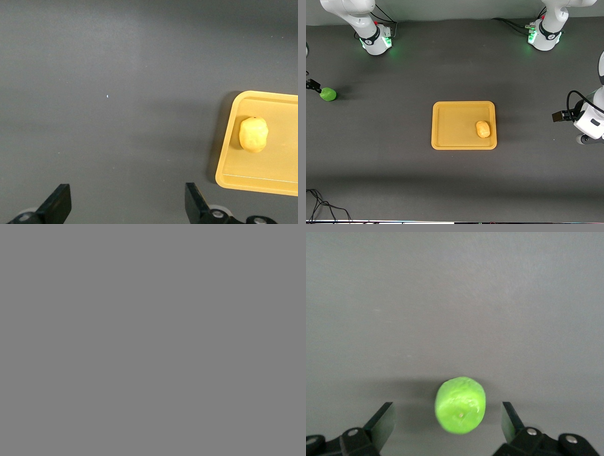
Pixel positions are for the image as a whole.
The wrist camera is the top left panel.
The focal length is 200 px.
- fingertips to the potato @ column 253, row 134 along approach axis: 11 inches.
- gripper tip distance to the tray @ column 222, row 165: 16 inches.
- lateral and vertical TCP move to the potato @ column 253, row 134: 11 inches to the right, then 0 inches up.
